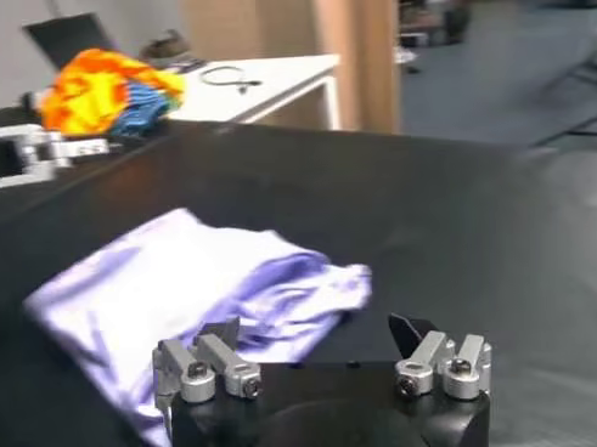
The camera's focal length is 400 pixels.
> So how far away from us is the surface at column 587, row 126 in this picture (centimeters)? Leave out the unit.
219.5
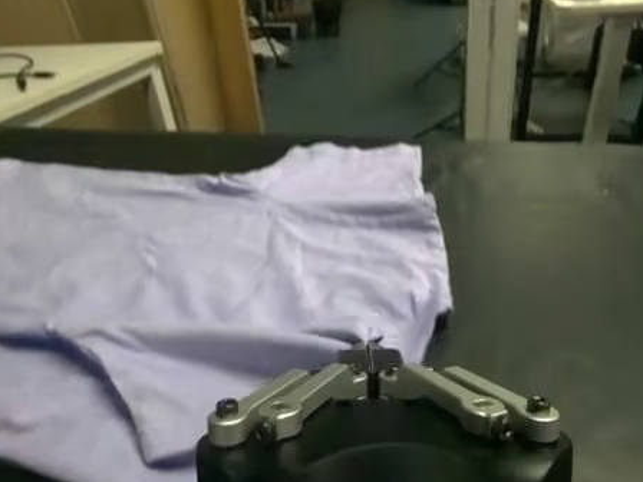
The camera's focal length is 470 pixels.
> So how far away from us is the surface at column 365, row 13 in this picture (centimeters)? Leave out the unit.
562.6
